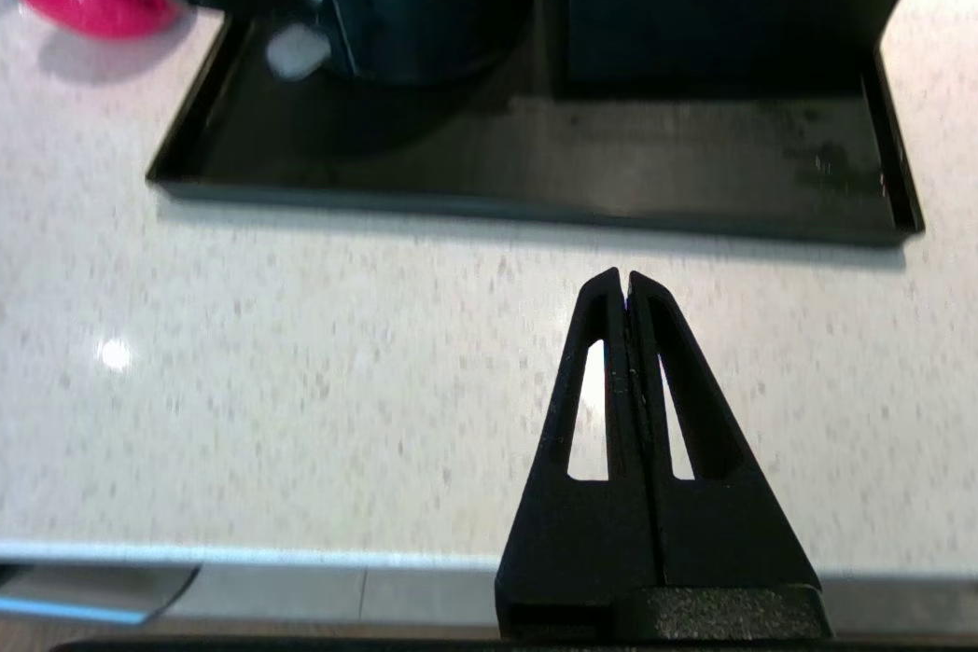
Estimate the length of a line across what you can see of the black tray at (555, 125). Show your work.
Real span ~ 35.4 cm
Edge pixels: (185, 101), (902, 149)
Span in the image = sqrt((902 - 185)**2 + (149 - 101)**2) = 719 px
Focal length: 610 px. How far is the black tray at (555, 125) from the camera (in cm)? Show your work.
Depth = focal length * real span / span in the image = 610 * 35.4 / 719 = 30.0 cm
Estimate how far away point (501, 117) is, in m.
0.315
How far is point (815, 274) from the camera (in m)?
0.284
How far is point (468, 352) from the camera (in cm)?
26.2
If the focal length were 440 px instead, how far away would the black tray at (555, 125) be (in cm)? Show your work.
Depth = focal length * real span / span in the image = 440 * 35.4 / 719 = 21.7 cm
